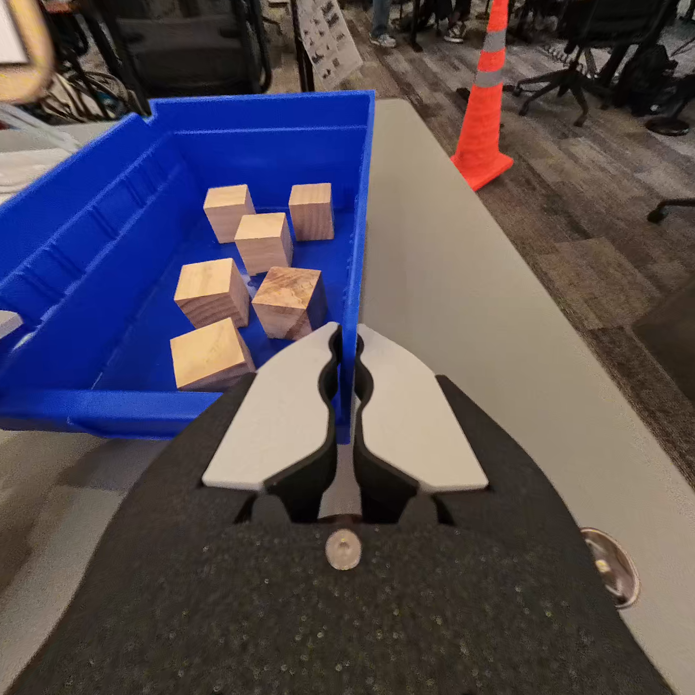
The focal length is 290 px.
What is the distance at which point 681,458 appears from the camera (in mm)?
852

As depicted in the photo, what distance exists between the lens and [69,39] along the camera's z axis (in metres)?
1.81

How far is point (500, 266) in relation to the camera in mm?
288

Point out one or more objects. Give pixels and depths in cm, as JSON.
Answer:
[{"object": "cubes", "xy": [287, 300], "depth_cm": 19.4}, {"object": "orange traffic cone", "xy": [485, 113], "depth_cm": 140.0}]

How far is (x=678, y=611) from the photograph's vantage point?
147mm

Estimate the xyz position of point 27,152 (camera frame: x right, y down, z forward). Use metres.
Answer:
(-0.481, -0.294, 0.439)

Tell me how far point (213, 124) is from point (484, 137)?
1682 millimetres

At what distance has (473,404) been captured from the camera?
0.08 metres

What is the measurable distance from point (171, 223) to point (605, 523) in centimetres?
41.0

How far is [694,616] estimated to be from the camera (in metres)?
0.15

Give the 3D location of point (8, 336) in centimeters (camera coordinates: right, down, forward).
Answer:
(-19.5, -0.7, 16.8)

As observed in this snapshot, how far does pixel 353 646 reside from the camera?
0.04 m

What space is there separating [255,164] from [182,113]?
7.3 cm

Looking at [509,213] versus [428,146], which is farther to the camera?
[509,213]

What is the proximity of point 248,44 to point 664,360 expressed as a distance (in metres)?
1.87

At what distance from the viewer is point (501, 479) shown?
64 mm

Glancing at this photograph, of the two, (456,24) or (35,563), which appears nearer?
(35,563)

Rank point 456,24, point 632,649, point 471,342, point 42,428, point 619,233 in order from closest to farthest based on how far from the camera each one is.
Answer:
point 632,649 < point 42,428 < point 471,342 < point 619,233 < point 456,24
